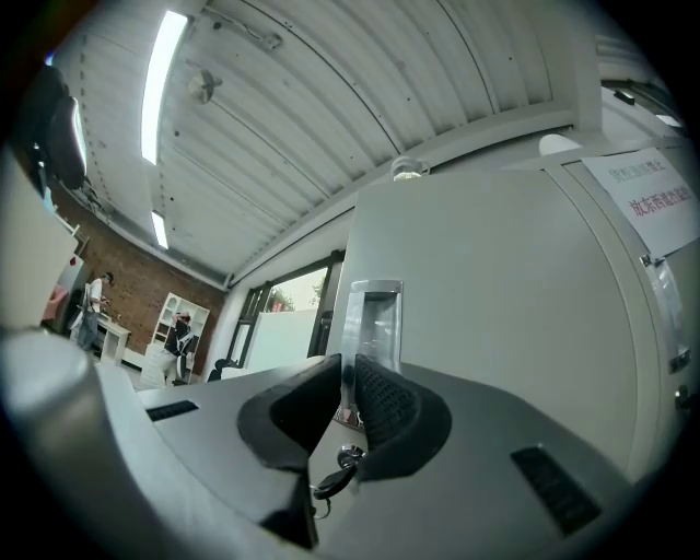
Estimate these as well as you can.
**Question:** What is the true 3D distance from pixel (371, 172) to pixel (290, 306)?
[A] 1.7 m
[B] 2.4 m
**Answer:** A

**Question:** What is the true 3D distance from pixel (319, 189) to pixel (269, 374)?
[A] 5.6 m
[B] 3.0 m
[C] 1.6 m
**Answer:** C

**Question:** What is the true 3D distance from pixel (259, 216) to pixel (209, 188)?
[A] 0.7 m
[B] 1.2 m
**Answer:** A

